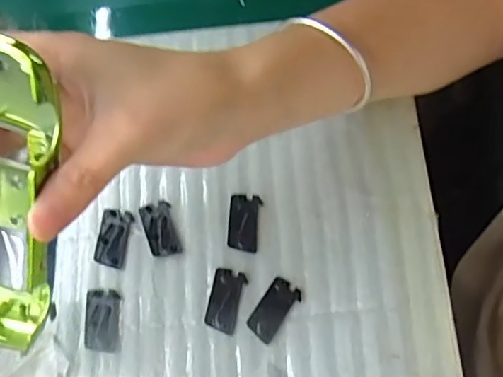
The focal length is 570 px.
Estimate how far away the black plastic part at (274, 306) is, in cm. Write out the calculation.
Opposite edges: (291, 283), (255, 335)
Real size ≈ 3.4 cm
Apparent size = sqrt((291 - 255)^2 + (335 - 283)^2) = 63 px
Distance = focal length * real size / apparent size = 570 * 3.4 / 63 = 30.8 cm
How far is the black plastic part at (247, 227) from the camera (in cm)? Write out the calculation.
Opposite edges: (247, 195), (240, 252)
Real size ≈ 3.2 cm
Apparent size = sqrt((247 - 240)^2 + (252 - 195)^2) = 57 px
Distance = focal length * real size / apparent size = 570 * 3.2 / 57 = 32.0 cm
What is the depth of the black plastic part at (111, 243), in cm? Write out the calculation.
Opposite edges: (119, 210), (107, 267)
Real size ≈ 3.4 cm
Apparent size = sqrt((119 - 107)^2 + (267 - 210)^2) = 58 px
Distance = focal length * real size / apparent size = 570 * 3.4 / 58 = 33.4 cm
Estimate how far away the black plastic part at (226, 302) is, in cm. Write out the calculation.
Opposite edges: (233, 270), (217, 331)
Real size ≈ 3.4 cm
Apparent size = sqrt((233 - 217)^2 + (331 - 270)^2) = 63 px
Distance = focal length * real size / apparent size = 570 * 3.4 / 63 = 30.8 cm
